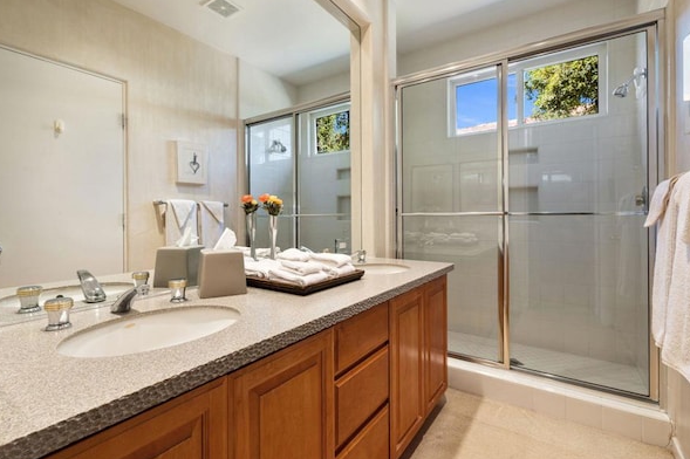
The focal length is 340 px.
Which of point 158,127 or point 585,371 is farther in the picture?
point 585,371

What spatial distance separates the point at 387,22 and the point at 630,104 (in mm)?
1672

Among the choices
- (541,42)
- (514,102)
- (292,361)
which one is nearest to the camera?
(292,361)

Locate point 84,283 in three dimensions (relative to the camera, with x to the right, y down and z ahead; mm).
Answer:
(-770, 160, 994)

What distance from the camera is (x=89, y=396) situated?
20.0 inches

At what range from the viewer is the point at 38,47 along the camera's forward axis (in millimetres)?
886

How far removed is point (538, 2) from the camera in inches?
97.9

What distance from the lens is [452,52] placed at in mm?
2960

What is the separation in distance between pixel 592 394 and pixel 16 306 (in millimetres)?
2573

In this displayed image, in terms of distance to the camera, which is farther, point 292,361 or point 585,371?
point 585,371

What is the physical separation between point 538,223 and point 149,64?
263 centimetres

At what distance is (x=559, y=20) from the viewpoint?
100 inches

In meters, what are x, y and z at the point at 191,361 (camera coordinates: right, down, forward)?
(-0.29, 0.25, 0.64)

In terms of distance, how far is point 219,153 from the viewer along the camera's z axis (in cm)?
138

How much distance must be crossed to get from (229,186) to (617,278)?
2562 mm

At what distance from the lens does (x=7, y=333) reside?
2.57 ft

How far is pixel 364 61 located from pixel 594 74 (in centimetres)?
154

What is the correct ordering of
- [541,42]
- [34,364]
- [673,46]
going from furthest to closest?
[541,42]
[673,46]
[34,364]

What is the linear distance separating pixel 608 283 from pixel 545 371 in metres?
0.79

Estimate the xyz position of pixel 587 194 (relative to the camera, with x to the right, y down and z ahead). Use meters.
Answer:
(1.68, -0.24, 2.38)

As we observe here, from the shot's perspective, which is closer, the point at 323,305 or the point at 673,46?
the point at 323,305

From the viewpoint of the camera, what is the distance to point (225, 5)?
134cm

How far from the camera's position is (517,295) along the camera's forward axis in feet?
8.68
